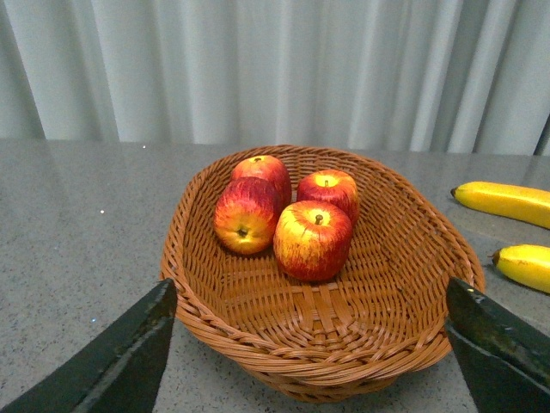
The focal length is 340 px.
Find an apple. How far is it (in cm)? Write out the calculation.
Position in the image: (314, 231)
Edge pixels: (302, 280), (322, 201)
Size in pixels = sqrt((322 - 302)^2 + (280 - 201)^2) = 81 px
Physical size: about 7.2 cm
Distance = focal length * physical size / size in pixels = 340 * 7.2 / 81 = 30.2 cm
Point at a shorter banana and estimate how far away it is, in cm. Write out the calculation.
Position in the image: (524, 262)
Edge pixels: (521, 244), (521, 283)
Size in pixels = 283 - 244 = 39 px
Physical size: about 3.7 cm
Distance = focal length * physical size / size in pixels = 340 * 3.7 / 39 = 32.3 cm
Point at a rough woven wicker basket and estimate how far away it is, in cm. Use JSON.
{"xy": [335, 340], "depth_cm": 25.4}
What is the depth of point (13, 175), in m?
0.536
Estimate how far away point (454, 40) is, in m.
0.570
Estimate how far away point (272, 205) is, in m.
0.324
